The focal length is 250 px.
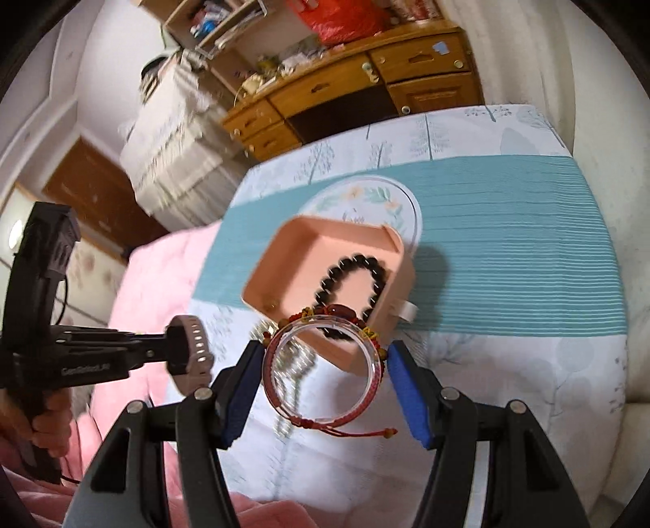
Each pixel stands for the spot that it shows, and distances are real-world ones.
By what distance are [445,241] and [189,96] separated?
150.2 cm

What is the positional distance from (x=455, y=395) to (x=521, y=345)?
0.492ft

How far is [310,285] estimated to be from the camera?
0.300m

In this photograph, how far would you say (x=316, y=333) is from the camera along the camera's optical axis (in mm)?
262

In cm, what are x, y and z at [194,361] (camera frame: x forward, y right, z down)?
(16.8, -10.3, 6.4)

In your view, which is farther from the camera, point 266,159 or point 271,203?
point 266,159

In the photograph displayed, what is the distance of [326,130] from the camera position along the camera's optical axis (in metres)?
1.105

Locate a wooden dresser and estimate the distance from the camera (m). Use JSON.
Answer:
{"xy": [349, 89], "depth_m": 0.755}

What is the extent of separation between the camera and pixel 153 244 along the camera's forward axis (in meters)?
1.290

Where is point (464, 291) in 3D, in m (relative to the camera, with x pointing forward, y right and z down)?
(0.204, 0.127, 0.010)

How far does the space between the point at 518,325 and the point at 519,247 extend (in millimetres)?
77

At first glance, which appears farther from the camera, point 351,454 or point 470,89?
point 470,89

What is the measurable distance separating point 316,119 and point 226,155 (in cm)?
55.1

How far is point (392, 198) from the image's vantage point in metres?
0.294

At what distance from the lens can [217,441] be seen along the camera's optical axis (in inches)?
2.20

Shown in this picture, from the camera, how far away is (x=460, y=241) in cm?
22.4

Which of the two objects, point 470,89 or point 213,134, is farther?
point 213,134

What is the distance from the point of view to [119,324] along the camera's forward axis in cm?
119.8
